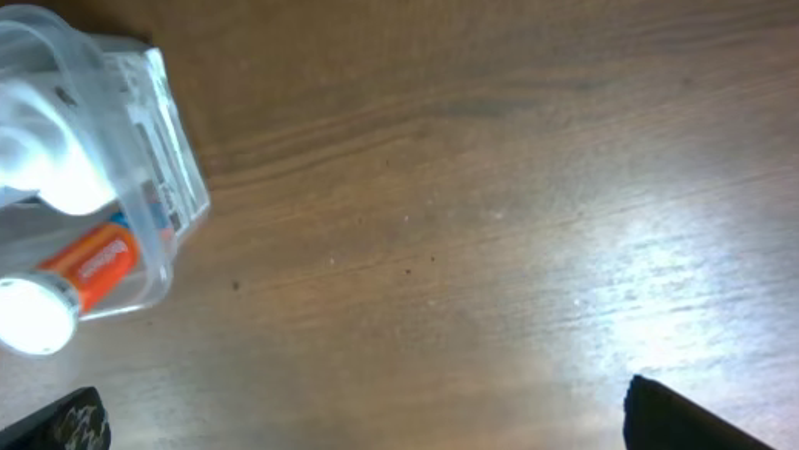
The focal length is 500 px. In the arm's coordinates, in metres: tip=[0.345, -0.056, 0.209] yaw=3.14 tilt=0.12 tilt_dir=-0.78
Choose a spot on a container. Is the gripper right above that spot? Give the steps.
Container: at (88, 73)
Spot straight below the gripper: (377, 167)
Error right in the picture: about -0.117 m
Error up in the picture: about 0.057 m
Picture right, in the arm's axes = (cos(yaw), sin(yaw)) = (cos(3.14), sin(3.14)) = (-1.000, 0.002)
Picture up, in the arm's axes = (-sin(yaw), cos(yaw)) = (-0.002, -1.000)
Move = error right * picture right + error up * picture up = -0.117 * (-1.000, 0.002) + 0.057 * (-0.002, -1.000) = (0.117, -0.057) m
Goal = tip + move = (0.345, -0.056) + (0.117, -0.057) = (0.462, -0.113) m
Length of the move = sqrt(0.117^2 + (-0.057)^2) = 0.130 m
Lined up (within 0.02 m)? 0.130 >= 0.02, so no
